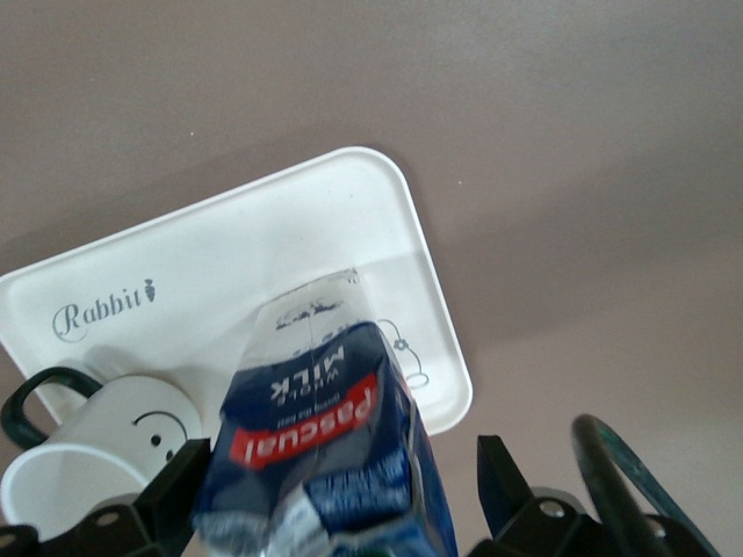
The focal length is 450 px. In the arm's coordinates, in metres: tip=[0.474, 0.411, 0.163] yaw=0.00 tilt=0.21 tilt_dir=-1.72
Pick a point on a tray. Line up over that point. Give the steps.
Tray: pixel (290, 245)
Spot straight below the gripper: (362, 297)
Gap right in the picture ~ -0.048 m
Gap up in the picture ~ 0.034 m
Picture right, in the arm's axes = (cos(yaw), sin(yaw)) = (cos(0.00), sin(0.00)) = (1.000, 0.000)
Picture up, in the arm's axes = (-sin(yaw), cos(yaw)) = (0.000, 1.000)
Move = gap right * picture right + gap up * picture up = -0.048 * (1.000, 0.000) + 0.034 * (0.000, 1.000) = (-0.048, 0.034) m
Goal = tip + move = (0.474, 0.411) + (-0.048, 0.034) = (0.426, 0.445) m
Distance to move = sqrt((-0.048)**2 + 0.034**2) = 0.059 m
Lined up before the move (within 0.02 m)? 0.059 >= 0.02, so no
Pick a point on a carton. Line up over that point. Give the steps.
Carton: pixel (326, 406)
Spot straight below the gripper: (362, 297)
Gap right in the picture ~ -0.003 m
Gap up in the picture ~ 0.027 m (as if seen from straight overhead; perspective puts the point's pixel below the landing spot)
Picture right, in the arm's axes = (cos(yaw), sin(yaw)) = (cos(0.00), sin(0.00)) = (1.000, 0.000)
Picture up, in the arm's axes = (-sin(yaw), cos(yaw)) = (0.000, 1.000)
Move = gap right * picture right + gap up * picture up = -0.003 * (1.000, 0.000) + 0.027 * (0.000, 1.000) = (-0.003, 0.027) m
Goal = tip + move = (0.474, 0.411) + (-0.003, 0.027) = (0.471, 0.438) m
Distance to move = sqrt((-0.003)**2 + 0.027**2) = 0.027 m
Lined up before the move (within 0.02 m)? 0.027 >= 0.02, so no
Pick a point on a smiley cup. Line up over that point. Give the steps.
Smiley cup: pixel (105, 446)
Spot straight below the gripper: (362, 297)
Gap right in the picture ~ -0.148 m
Gap up in the picture ~ -0.064 m
Picture right, in the arm's axes = (cos(yaw), sin(yaw)) = (cos(0.00), sin(0.00)) = (1.000, 0.000)
Picture up, in the arm's axes = (-sin(yaw), cos(yaw)) = (0.000, 1.000)
Move = gap right * picture right + gap up * picture up = -0.148 * (1.000, 0.000) + (-0.064) * (0.000, 1.000) = (-0.148, -0.064) m
Goal = tip + move = (0.474, 0.411) + (-0.148, -0.064) = (0.326, 0.347) m
Distance to move = sqrt((-0.148)**2 + (-0.064)**2) = 0.161 m
Lined up before the move (within 0.02 m)? 0.161 >= 0.02, so no
